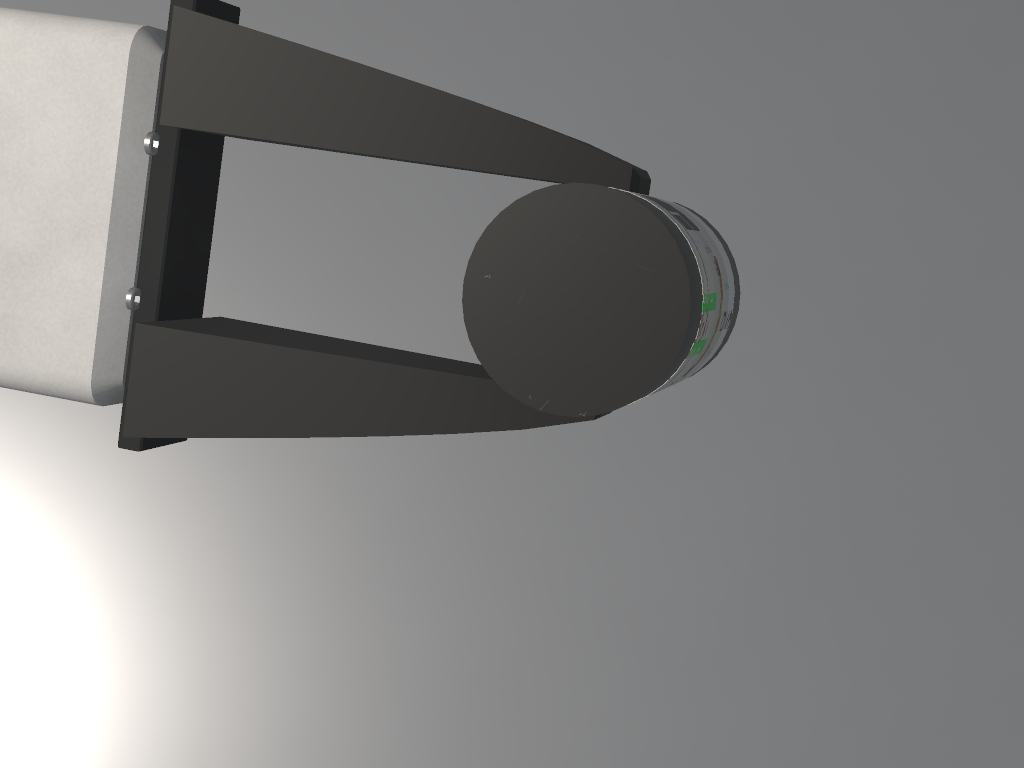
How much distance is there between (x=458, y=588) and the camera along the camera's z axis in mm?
506

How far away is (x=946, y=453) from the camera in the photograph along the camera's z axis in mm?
517

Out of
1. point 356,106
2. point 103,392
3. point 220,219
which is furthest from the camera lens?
point 220,219

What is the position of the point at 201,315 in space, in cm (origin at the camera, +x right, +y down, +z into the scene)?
(-7.2, -1.6, 38.5)

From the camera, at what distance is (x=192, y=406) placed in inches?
13.92

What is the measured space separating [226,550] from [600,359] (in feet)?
0.80

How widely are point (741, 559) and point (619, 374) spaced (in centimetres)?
22.4

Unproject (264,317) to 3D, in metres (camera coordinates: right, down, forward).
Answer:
(-0.080, -0.021, 0.533)

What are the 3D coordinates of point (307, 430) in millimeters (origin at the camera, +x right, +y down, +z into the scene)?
(-43, 10, 350)

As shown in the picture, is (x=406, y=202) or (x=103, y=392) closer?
(x=103, y=392)

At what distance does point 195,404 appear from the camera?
13.92 inches

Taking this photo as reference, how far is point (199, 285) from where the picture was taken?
1.250ft

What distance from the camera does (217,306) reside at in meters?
0.54

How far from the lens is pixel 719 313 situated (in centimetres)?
33.1

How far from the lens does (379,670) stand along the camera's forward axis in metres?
0.50

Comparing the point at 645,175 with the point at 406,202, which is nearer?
the point at 645,175

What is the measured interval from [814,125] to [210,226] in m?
0.24

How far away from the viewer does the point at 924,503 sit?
51.2 centimetres

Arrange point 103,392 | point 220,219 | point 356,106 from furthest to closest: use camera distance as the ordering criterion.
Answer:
point 220,219
point 103,392
point 356,106

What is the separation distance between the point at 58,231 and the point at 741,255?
0.810 feet

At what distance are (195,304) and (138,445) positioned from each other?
0.04 m

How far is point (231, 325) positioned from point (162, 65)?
0.06m

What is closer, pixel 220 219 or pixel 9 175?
pixel 9 175
